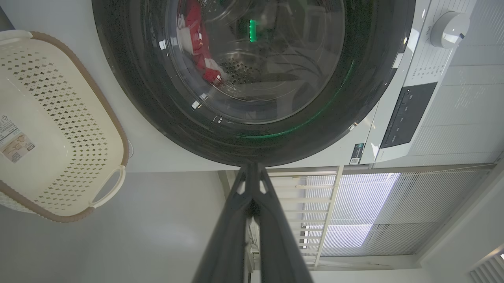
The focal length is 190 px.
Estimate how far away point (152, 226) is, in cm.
72.5
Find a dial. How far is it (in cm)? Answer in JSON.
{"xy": [449, 29], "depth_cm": 29.3}
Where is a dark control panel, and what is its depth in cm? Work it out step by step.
Pixel: (410, 114)
Endpoints: (393, 146), (420, 84)
Apparent span = √((420 − 393)² + (146 − 84)²) = 68 px
Physical span ≈ 15.2 cm
Depth = focal length × physical span ÷ apparent span = 190 × 15.2 ÷ 68 = 42.5 cm
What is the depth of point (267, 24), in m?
0.366
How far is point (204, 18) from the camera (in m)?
0.378
